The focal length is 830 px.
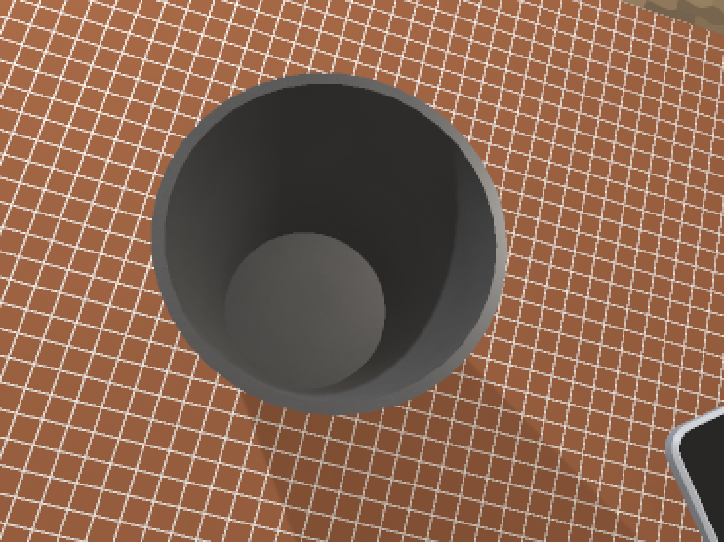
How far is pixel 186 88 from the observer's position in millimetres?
305

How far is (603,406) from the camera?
29.8 cm

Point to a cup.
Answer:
[328,244]

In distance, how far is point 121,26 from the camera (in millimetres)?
307

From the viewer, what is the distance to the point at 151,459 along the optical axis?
0.271m

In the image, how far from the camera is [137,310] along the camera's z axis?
282 millimetres

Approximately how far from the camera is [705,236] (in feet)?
1.054

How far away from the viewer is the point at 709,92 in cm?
33.8

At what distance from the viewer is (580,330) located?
304 mm
